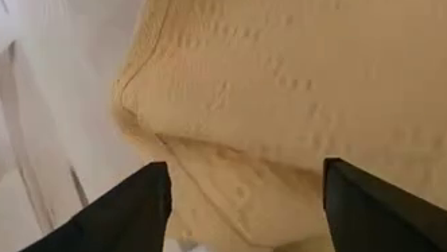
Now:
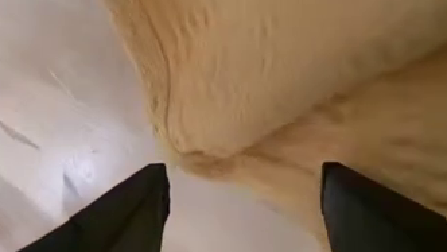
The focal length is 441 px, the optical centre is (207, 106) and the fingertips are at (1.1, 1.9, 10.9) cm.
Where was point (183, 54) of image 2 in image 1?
[168, 52]
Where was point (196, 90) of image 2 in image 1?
[160, 83]
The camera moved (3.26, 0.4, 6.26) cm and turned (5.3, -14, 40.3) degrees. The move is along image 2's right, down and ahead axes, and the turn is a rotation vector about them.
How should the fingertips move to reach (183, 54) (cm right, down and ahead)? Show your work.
In image 1: (168, 52)
Lens distortion: small
With the camera's turn undone = (168, 52) rotated by (-5.3, 14, -40.3) degrees = (256, 91)
Disparity in x = 256 - 183 = 73 px
Pixels from centre = 256 - 207 = 49 px
Depth = (focal length * move right - pixels from centre * move ahead) / disparity = (441 * 3.26 - 49 * 6.26) / 73 = (1437.66 - 306.74) / 73 = 1130.92 / 73 = 15.5 cm
Right of the camera = (x - centre x) * depth / focal length = (183 - 207) * 15.5 / 441 = -0.8 cm
Down from the camera = (y - centre y) * depth / focal length = (54 - 106) * 15.5 / 441 = -1.8 cm
Offset = (right, down, depth) - fingertips = (-0.8, -1.8, 15.5) - (1.1, 1.9, 10.9) = (-1.9, -3.7, 4.6) cm
Would the fingertips close on that exact spot? no
